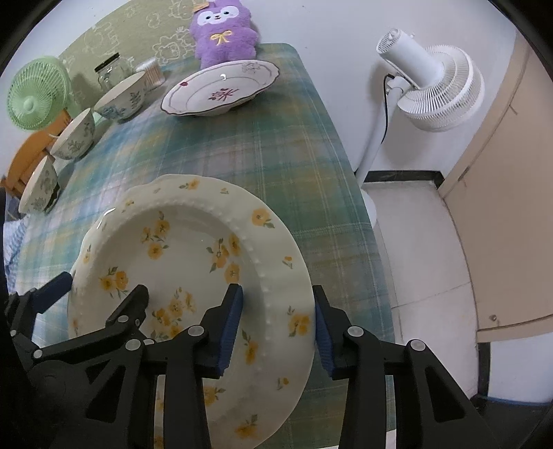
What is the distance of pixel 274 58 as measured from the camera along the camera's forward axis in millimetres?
323

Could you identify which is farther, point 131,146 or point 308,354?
point 131,146

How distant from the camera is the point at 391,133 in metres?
0.708

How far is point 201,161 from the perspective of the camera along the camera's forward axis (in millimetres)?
210

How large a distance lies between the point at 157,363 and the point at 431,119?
1.861 feet

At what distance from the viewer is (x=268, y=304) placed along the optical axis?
10.0cm

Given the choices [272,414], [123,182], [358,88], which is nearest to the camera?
[272,414]

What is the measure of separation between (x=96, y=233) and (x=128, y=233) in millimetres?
36

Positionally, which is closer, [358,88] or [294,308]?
[294,308]

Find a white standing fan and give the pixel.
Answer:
(435, 89)

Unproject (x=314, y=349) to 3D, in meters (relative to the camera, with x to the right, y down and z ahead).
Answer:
(0.018, 0.052, 0.087)

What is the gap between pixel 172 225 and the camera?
0.468 ft

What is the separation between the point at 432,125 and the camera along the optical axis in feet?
1.114

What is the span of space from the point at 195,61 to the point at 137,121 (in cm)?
25.7

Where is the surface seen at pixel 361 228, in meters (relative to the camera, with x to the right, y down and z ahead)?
(0.069, -0.007, 0.161)

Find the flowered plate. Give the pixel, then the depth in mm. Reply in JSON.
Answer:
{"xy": [193, 263], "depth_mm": 139}

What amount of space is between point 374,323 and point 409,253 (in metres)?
0.915

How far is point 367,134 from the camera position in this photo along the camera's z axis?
28.24 inches

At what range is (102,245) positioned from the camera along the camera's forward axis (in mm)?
130
